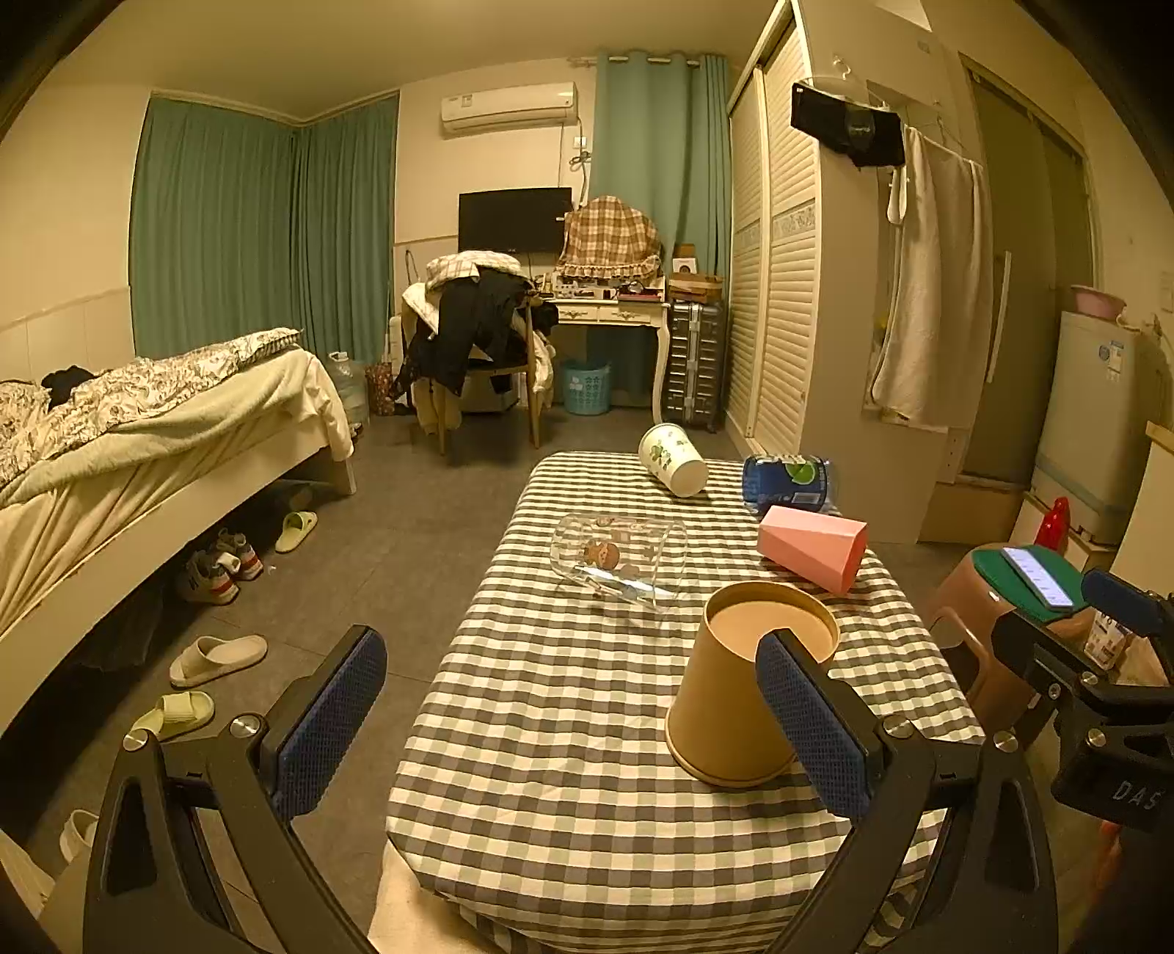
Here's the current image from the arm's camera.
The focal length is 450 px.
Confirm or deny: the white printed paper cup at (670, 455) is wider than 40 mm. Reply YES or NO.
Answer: YES
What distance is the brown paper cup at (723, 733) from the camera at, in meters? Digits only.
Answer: 0.195
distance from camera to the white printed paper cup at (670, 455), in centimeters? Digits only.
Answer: 53.0
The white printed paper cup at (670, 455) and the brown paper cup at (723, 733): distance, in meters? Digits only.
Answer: 0.379
